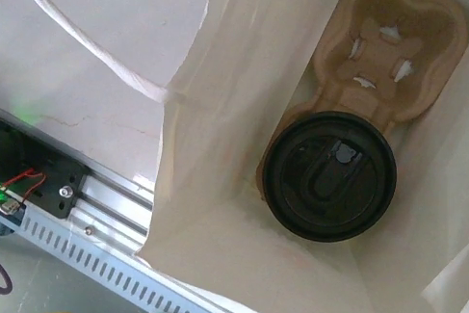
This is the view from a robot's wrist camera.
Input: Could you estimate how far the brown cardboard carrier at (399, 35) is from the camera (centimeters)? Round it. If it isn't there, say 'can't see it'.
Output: 34 centimetres
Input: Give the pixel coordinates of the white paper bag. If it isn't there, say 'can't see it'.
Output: (235, 247)
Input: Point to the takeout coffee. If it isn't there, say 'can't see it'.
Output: (329, 175)
